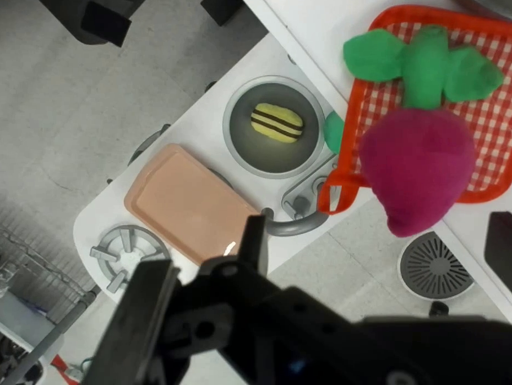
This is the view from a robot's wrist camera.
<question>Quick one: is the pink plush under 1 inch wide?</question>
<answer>no</answer>
